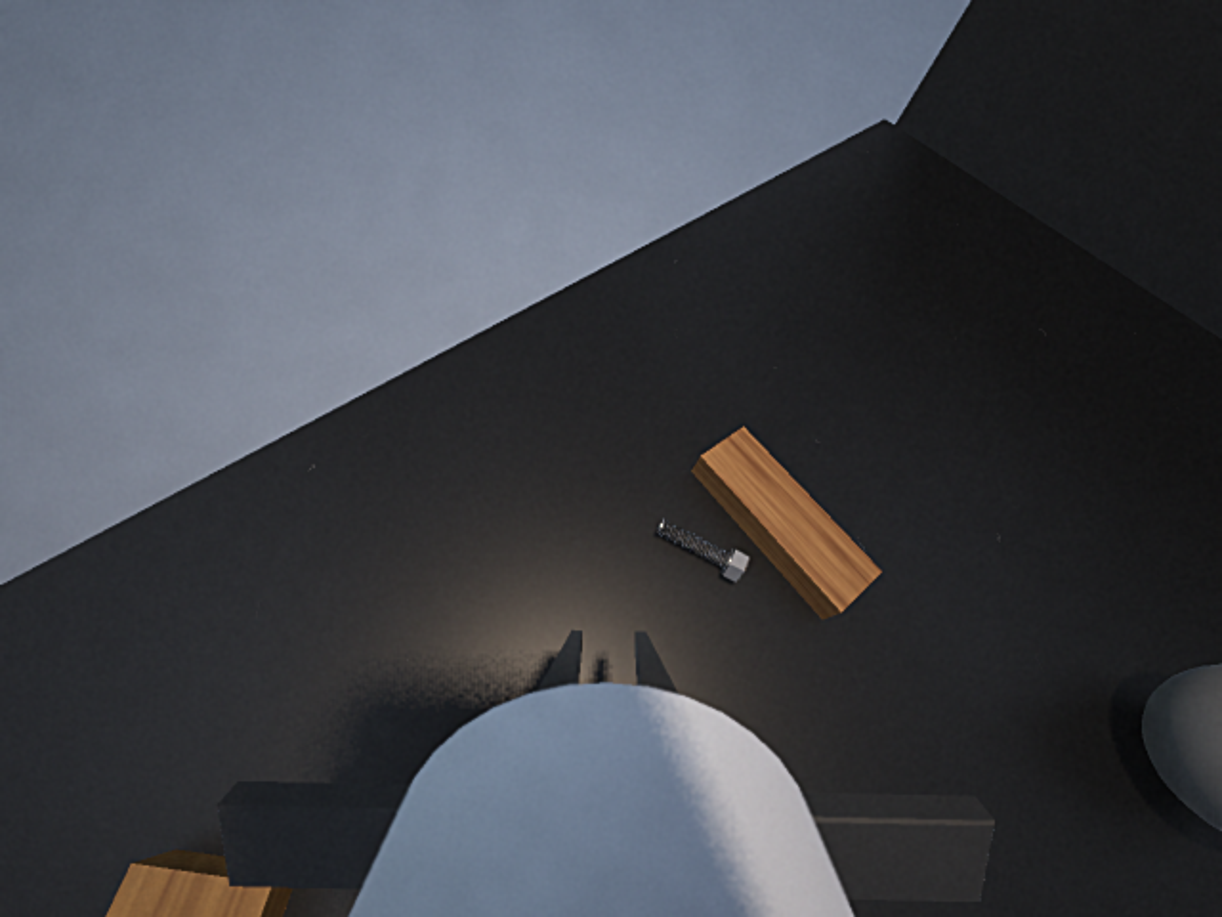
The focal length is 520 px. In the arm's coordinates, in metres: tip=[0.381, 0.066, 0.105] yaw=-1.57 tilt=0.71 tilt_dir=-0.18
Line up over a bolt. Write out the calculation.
Bolt: at (707, 551)
Where the gripper would land if lowered vertically: (586, 663)
Offset right in the image ≈ 0.051 m
Offset up in the image ≈ 0.048 m
Image right, in the arm's axes = (cos(yaw), sin(yaw)) = (cos(-1.57), sin(-1.57)) = (0.001, -1.000)
Image up, in the arm's axes = (-sin(yaw), cos(yaw)) = (1.000, 0.001)
Move = offset right × image right + offset up × image up = 0.051 × (0.001, -1.000) + 0.048 × (1.000, 0.001) = (0.048, -0.051) m
Goal = tip + move = (0.381, 0.066) + (0.048, -0.051) = (0.429, 0.015) m
Distance to move = √(0.048² + (-0.051)²) = 0.070 m
Lined up to begin with (within 0.02 m)? 0.070 ≥ 0.02, so no
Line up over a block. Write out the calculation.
Block: at (785, 524)
Where the gripper would land if lowered vertically: (586, 663)
Offset right in the image ≈ 0.087 m
Offset up in the image ≈ 0.061 m
Image right, in the arm's axes = (cos(yaw), sin(yaw)) = (cos(-1.57), sin(-1.57)) = (0.001, -1.000)
Image up, in the arm's axes = (-sin(yaw), cos(yaw)) = (1.000, 0.001)
Move = offset right × image right + offset up × image up = 0.087 × (0.001, -1.000) + 0.061 × (1.000, 0.001) = (0.061, -0.087) m
Goal = tip + move = (0.381, 0.066) + (0.061, -0.087) = (0.442, -0.021) m
Distance to move = √(0.061² + (-0.087)²) = 0.106 m
Lined up to begin with (within 0.02 m)? 0.106 ≥ 0.02, so no
